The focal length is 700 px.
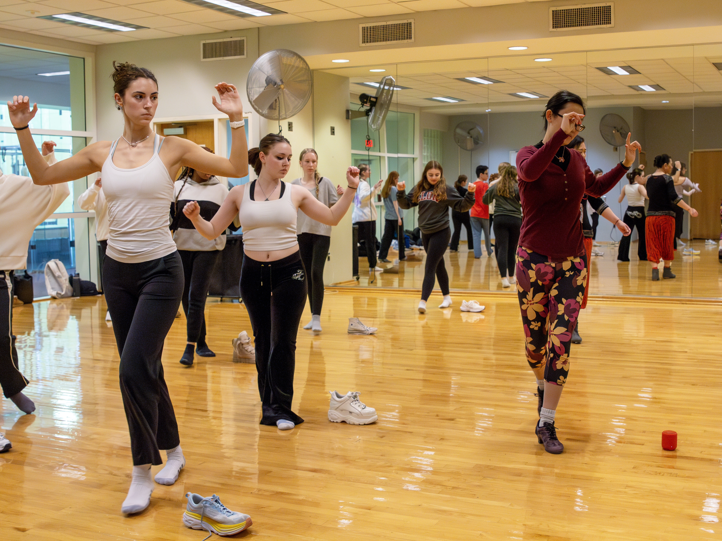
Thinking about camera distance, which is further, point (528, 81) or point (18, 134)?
point (528, 81)

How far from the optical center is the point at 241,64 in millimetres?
8984

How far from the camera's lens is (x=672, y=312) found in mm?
7508

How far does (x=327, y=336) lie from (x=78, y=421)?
277 cm

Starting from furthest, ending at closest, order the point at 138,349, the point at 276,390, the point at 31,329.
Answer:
the point at 31,329 > the point at 276,390 > the point at 138,349

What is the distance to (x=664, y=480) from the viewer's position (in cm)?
297

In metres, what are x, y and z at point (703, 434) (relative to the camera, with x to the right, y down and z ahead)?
(1.75, 0.84, 3.57)

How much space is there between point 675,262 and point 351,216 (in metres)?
4.56

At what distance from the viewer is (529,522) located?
258 cm

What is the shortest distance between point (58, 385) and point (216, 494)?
246cm

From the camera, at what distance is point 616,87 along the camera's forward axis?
9.45 metres

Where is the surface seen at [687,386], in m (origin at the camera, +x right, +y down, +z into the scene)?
(2.12, 0.75, 4.52)

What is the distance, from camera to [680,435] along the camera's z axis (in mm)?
3561

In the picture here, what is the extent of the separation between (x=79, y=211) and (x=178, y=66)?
8.34 ft

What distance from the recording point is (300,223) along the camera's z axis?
6180mm

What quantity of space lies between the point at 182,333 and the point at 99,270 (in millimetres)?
3739

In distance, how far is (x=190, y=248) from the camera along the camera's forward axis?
205 inches

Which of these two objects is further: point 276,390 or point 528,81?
point 528,81

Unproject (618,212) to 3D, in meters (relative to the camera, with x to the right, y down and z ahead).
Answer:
(3.60, -0.81, 9.74)

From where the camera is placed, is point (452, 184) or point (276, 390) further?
point (452, 184)

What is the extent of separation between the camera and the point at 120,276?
8.82 ft

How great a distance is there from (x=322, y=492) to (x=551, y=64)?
7.28 metres

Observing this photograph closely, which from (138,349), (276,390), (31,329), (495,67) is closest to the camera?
(138,349)
